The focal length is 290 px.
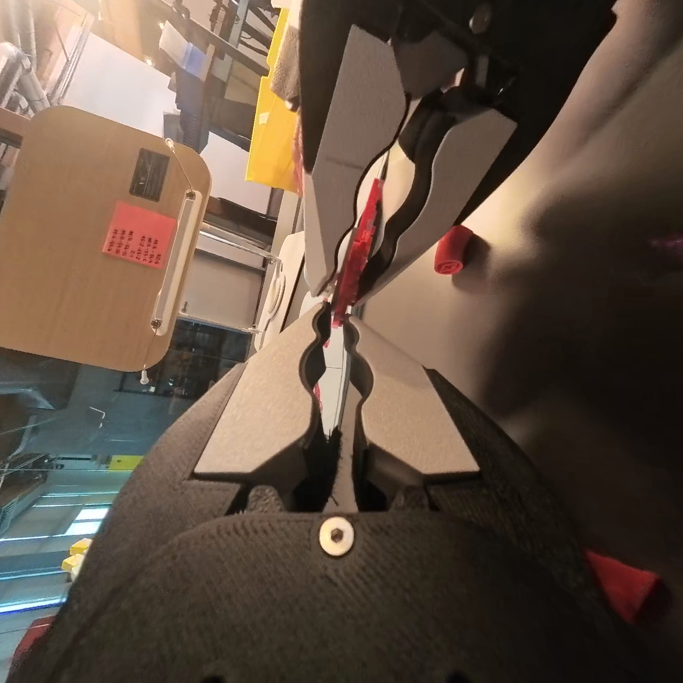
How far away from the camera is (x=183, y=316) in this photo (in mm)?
3680

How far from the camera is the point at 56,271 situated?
39.3cm

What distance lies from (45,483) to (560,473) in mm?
6997

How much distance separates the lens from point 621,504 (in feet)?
0.293

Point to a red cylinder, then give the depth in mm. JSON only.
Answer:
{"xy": [451, 251], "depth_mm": 158}

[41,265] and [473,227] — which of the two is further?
[41,265]

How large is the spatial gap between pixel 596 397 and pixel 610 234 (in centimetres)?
6.1

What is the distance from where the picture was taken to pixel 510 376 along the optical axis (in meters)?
0.128

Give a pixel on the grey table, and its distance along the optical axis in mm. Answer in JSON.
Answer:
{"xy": [480, 332], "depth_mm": 145}

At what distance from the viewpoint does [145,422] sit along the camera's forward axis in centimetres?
472.5

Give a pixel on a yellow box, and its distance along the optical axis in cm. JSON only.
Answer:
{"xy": [273, 122], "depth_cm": 37.4}

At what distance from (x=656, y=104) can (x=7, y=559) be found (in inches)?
279.04

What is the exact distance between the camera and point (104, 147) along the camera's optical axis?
0.404 metres

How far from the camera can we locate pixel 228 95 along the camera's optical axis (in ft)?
7.953

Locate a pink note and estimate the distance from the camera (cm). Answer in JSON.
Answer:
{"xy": [141, 236], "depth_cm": 41.4}

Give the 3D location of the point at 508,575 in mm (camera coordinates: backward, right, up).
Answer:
(-46, 27, -37)

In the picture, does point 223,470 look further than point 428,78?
No

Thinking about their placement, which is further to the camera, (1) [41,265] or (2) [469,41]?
(1) [41,265]

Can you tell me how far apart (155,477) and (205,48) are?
285.6 cm

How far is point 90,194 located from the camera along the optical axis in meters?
0.401

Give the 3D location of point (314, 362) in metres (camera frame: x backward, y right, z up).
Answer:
(-0.103, -0.010, -0.008)
